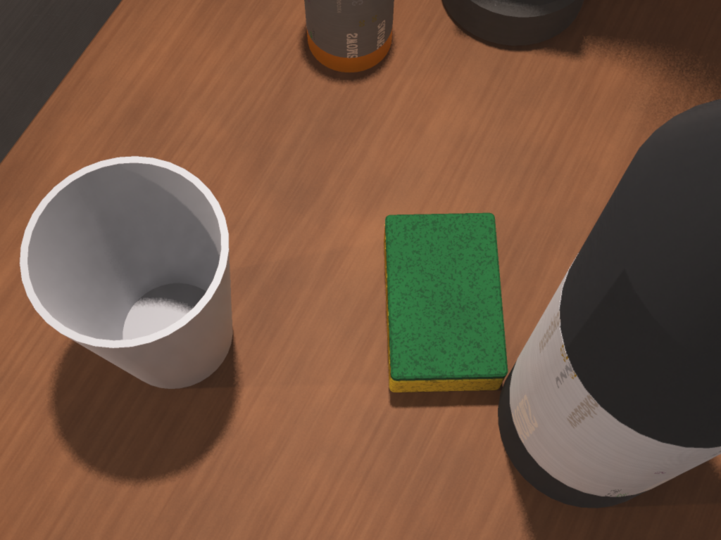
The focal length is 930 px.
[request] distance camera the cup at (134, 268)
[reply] Around 18.4 in.
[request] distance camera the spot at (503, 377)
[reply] Around 17.8 in.
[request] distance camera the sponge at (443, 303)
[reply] Around 18.2 in.
